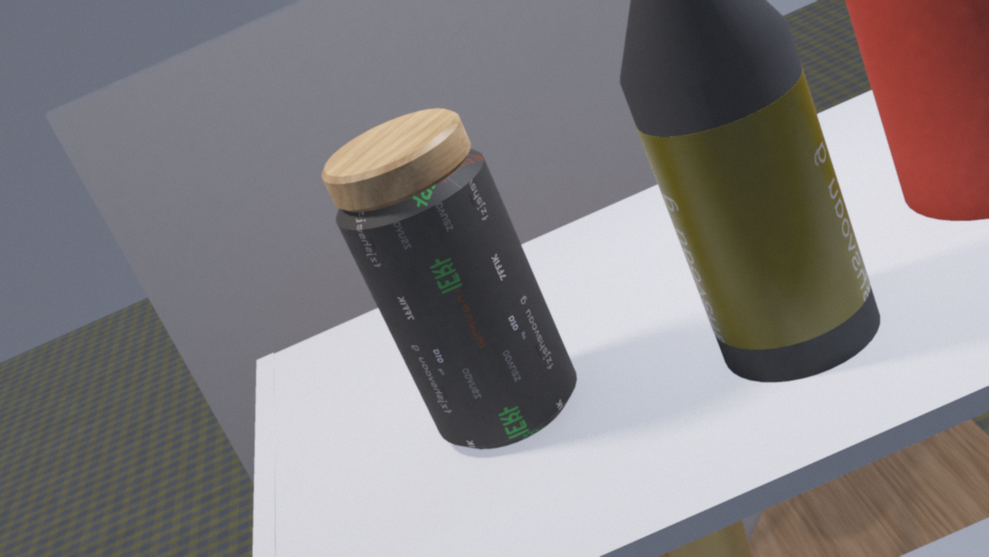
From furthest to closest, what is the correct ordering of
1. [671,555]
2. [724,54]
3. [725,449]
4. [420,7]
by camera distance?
[420,7], [671,555], [725,449], [724,54]

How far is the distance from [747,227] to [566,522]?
0.12 meters

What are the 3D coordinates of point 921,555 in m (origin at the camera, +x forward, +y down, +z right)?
(0.810, 0.165, 0.255)

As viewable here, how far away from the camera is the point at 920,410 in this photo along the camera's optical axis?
0.45 m

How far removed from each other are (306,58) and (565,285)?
3.634 feet

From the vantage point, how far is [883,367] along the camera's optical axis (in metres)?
0.48

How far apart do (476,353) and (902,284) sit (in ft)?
0.55

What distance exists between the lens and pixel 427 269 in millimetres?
497

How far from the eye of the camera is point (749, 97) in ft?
1.48

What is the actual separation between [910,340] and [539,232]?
4.363 ft

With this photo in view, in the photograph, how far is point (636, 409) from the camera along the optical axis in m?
0.52

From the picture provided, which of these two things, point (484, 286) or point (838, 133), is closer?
point (484, 286)

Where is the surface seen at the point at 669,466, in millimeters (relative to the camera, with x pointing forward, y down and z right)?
(480, 67, 62)

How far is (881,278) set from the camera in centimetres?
53.6

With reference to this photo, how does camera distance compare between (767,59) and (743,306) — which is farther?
(743,306)

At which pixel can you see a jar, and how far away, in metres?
(451, 279), 0.499 metres

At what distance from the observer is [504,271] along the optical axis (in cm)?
50.9

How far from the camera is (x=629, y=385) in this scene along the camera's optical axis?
1.770 ft
